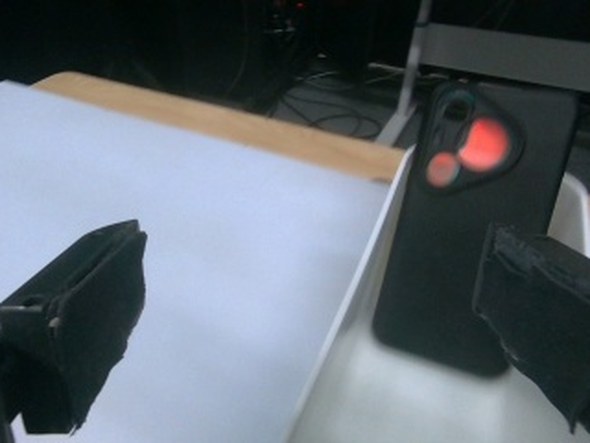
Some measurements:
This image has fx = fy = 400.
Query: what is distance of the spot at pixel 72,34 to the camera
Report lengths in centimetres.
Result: ~132.6 cm
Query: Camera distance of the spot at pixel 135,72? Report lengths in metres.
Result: ~1.492 m
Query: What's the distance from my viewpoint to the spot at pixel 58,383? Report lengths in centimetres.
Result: ~6.3 cm
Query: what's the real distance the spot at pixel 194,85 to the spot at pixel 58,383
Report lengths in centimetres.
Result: ~173.6 cm
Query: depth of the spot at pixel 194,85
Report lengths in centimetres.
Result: ~164.8 cm
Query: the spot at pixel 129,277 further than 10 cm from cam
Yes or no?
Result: no
